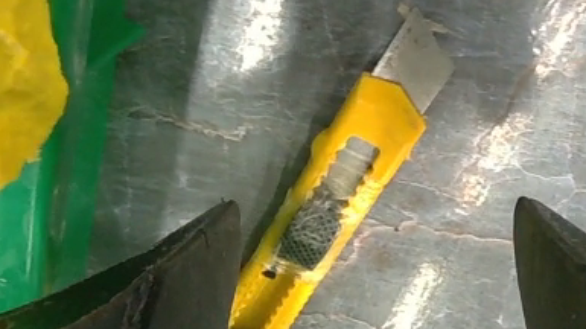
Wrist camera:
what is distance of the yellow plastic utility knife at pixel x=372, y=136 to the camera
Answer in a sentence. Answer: That's 6.4 in.
